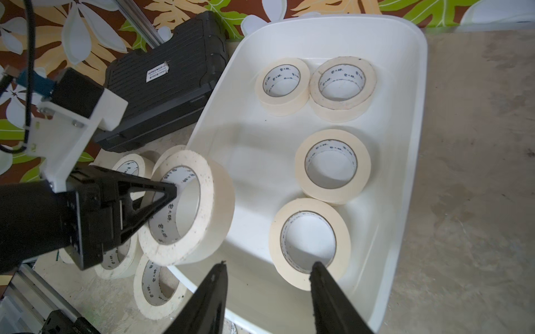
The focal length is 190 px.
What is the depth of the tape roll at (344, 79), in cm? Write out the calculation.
Physical size ≈ 12.2 cm
Opposite edges: (343, 56), (343, 122)
Apparent size = 122 - 56 = 66 px
Depth = focal length · physical size / apparent size = 190 · 12.2 / 66 = 35.1 cm
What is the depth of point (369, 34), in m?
0.330
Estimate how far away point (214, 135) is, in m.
0.371
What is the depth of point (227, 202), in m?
0.200
